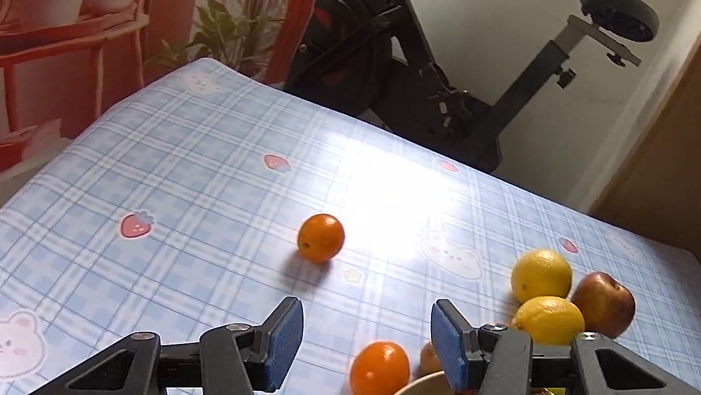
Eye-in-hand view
<question>width check, the lone orange vs 20 mm: is it wider
Write 1 for yes and 0 for no.</question>
<answer>1</answer>
<question>Which is closer to the camera if you compare the exercise bike and the lone orange?</question>
<answer>lone orange</answer>
<question>I want to know how far the blue checked tablecloth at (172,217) is from the camera. Use millimeters.</question>
<answer>314</answer>
